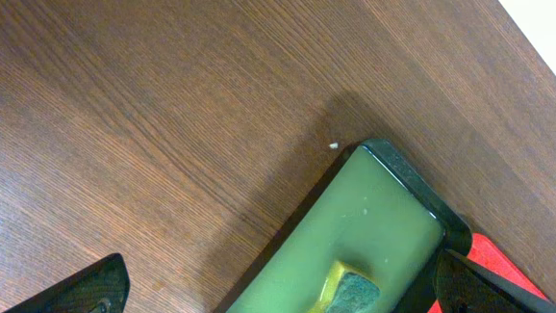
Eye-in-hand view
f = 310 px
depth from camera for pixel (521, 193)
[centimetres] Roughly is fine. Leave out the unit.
42

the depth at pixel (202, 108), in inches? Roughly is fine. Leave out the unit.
12

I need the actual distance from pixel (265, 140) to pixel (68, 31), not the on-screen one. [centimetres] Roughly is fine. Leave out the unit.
20

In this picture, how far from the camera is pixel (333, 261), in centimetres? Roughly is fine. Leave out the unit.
35

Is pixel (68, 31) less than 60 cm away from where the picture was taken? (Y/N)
Y.

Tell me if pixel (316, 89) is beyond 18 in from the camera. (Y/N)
N.

